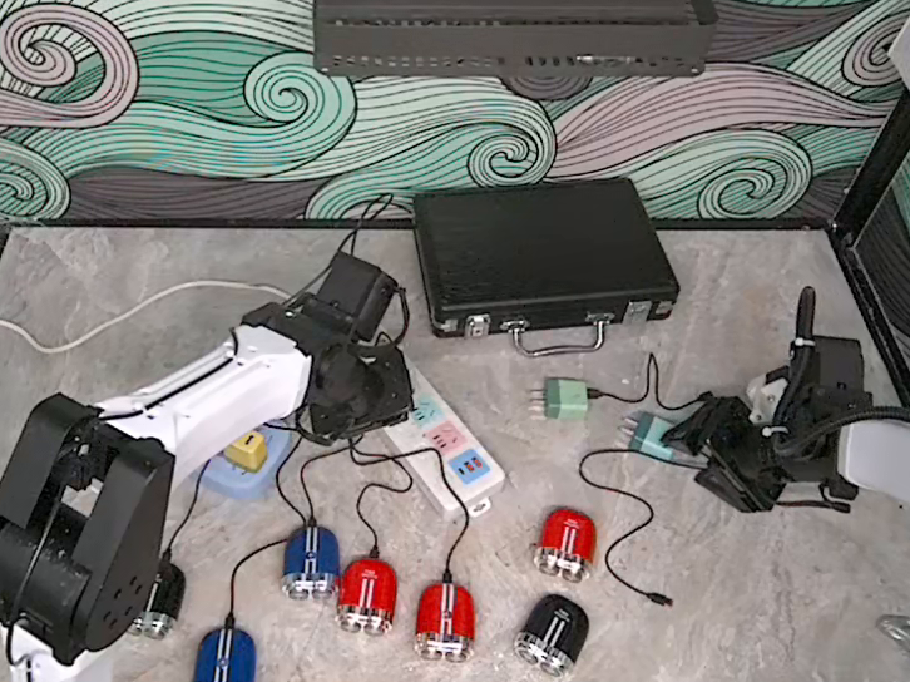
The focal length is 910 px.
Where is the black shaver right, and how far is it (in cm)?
(555, 631), 85.2 cm
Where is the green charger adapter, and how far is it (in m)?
(558, 398), 1.033 m
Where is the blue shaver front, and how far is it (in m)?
(223, 662), 0.834 m
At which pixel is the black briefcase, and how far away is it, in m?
(596, 243), 1.161 m
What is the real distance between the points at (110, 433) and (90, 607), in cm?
9.8
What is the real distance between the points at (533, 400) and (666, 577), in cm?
23.8
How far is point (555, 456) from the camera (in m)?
1.01
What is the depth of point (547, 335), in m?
1.11
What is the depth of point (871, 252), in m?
1.24
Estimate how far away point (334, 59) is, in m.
1.07
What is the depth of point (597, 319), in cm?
109.4
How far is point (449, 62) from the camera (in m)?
1.07
